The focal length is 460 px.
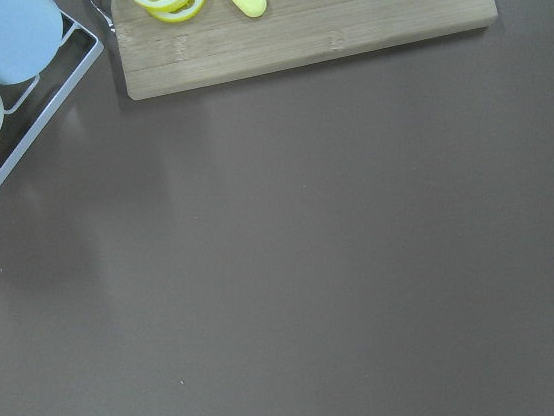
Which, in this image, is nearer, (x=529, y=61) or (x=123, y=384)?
(x=123, y=384)

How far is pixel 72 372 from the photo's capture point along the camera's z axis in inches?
15.43

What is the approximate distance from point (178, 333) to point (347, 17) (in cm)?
30.8

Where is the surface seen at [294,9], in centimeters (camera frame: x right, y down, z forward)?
(1.5, -17.0, 40.3)

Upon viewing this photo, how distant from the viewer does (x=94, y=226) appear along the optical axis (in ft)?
1.316

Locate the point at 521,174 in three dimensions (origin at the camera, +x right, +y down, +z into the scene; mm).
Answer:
(215, -29, 413)

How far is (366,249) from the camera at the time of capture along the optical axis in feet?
1.330

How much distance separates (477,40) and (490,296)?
226 mm

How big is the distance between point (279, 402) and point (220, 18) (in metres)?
0.332

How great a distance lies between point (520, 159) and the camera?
1.359ft

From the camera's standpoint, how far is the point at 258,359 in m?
0.397

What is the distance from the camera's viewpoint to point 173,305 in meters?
0.398

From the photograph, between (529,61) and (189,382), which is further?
(529,61)

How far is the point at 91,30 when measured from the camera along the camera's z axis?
16.28 inches

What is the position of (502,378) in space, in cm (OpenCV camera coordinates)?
(19.5, 14.7, 40.1)

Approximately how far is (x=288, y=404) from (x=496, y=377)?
0.181 metres

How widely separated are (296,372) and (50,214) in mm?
254

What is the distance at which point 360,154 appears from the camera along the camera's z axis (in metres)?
0.411

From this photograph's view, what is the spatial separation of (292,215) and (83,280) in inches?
7.50

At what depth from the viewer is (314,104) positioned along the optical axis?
41.3 cm
